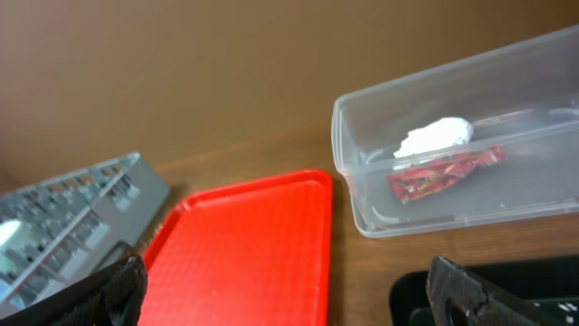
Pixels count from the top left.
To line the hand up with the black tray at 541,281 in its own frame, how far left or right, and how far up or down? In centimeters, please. It's 19.4 cm to the right and 10.3 cm down in the gripper's frame.
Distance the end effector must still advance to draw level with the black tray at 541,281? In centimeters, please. Roughly 9.4 cm ahead of the tips.
